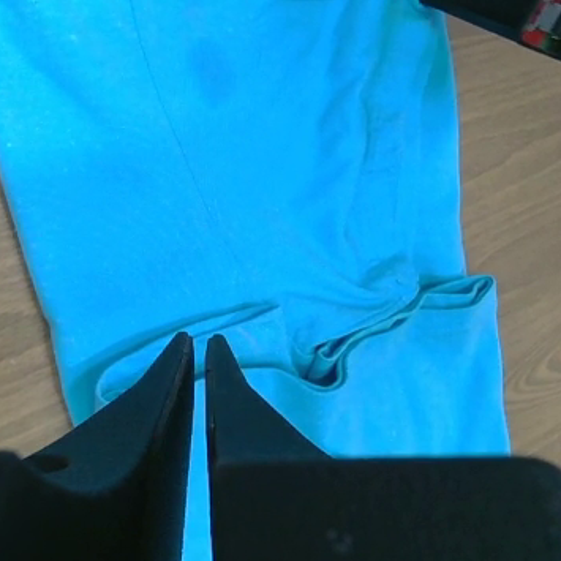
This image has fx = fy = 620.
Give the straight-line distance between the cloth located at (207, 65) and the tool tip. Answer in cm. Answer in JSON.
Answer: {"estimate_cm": 14.6}
